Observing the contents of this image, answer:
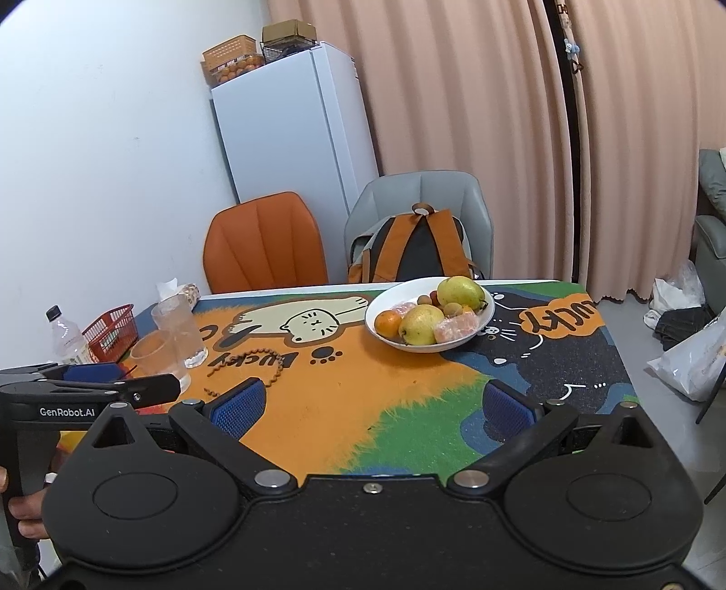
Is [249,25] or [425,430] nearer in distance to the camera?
[425,430]

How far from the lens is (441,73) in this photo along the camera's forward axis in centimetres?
129.6

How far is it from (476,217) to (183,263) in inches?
39.18

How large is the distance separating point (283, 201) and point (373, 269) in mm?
549

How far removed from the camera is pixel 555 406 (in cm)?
8.3

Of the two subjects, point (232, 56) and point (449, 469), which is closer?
point (449, 469)

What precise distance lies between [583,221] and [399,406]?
152.0cm

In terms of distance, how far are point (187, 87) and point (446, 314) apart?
4.325ft

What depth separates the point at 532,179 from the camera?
56.66 inches

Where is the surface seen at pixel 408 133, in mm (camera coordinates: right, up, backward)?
(169, 802, -1494)

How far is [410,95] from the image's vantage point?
1.390m

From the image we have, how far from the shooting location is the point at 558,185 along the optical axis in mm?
1392

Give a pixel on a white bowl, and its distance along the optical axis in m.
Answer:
(488,313), 0.479 m

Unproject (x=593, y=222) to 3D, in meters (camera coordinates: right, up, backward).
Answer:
(1.118, 0.392, -1.419)

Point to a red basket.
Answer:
[110,328]

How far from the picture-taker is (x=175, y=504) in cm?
4.3

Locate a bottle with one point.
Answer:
(68,337)

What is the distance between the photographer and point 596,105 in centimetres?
110.7

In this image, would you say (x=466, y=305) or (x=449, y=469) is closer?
(x=449, y=469)

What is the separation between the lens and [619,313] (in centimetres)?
150.4
